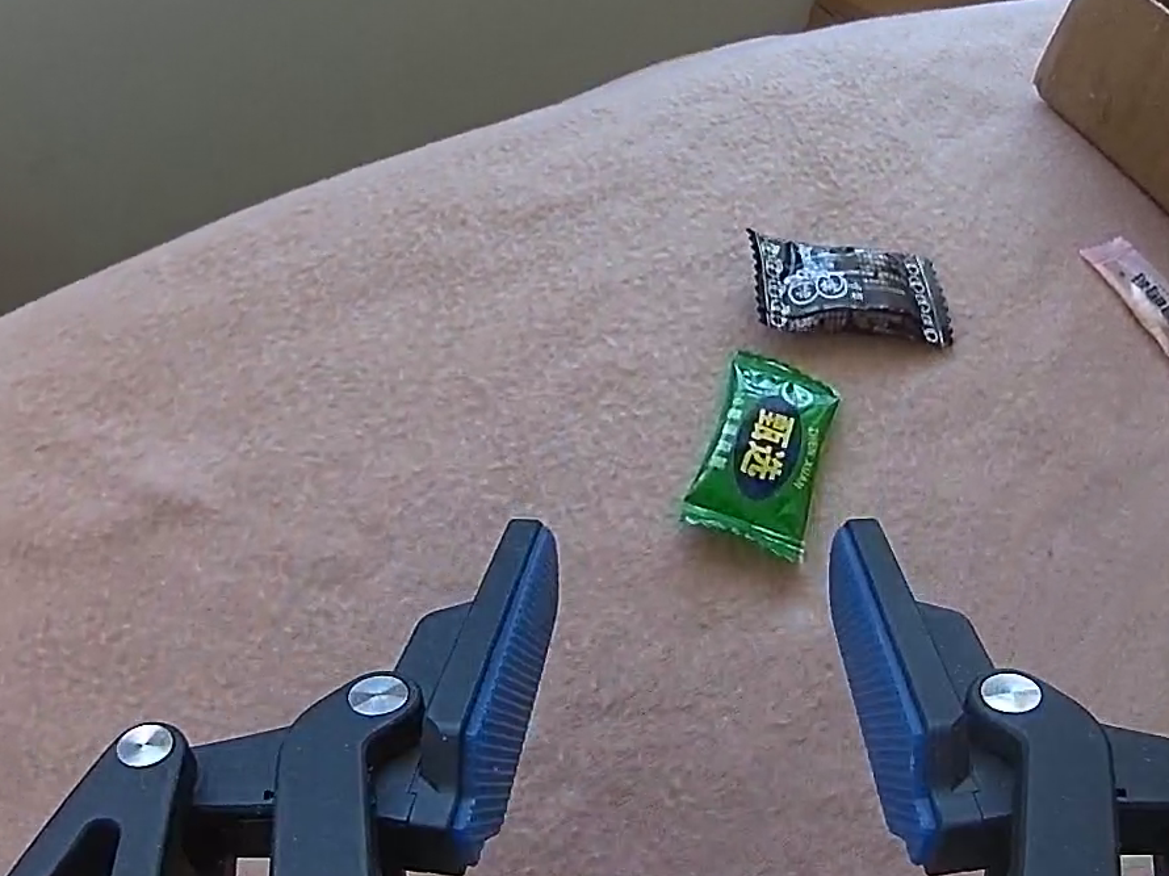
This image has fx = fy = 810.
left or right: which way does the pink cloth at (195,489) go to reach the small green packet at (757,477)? right
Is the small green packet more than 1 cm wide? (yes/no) yes
